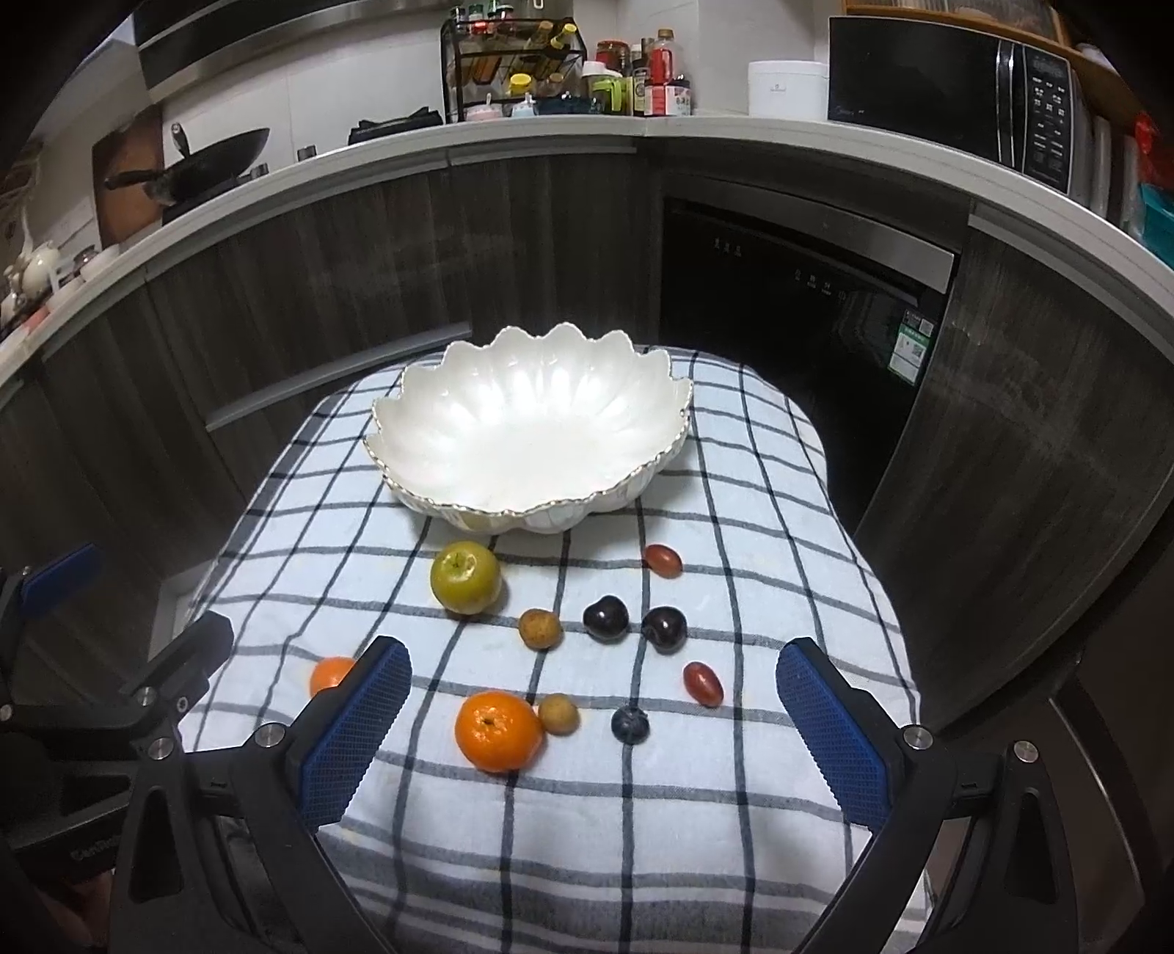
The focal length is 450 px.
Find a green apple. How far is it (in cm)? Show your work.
Location: (464, 577)
Endpoints: (465, 541), (465, 615)
Span in the image = 615 - 541 = 74 px
Physical span ≈ 4.8 cm
Distance from the camera = focal length · physical span / span in the image = 450 · 4.8 / 74 = 29.2 cm
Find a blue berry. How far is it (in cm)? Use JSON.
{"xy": [629, 726], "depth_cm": 22.6}
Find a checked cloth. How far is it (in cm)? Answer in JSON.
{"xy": [661, 808], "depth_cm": 19.8}
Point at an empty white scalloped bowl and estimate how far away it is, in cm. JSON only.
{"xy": [440, 389], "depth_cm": 43.7}
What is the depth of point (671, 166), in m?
0.665
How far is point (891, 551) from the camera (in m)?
0.543
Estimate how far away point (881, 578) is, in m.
0.574
